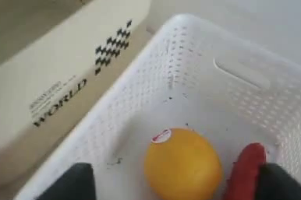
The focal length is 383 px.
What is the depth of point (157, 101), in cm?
37.1
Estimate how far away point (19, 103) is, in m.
0.239
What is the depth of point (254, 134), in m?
0.363
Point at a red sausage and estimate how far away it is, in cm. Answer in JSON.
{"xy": [240, 197], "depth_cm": 28.7}
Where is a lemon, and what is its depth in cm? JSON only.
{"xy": [182, 167], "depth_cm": 27.7}
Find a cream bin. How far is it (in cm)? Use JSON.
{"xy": [19, 29], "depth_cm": 40.2}
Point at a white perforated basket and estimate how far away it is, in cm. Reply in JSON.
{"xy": [277, 92], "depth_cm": 32.8}
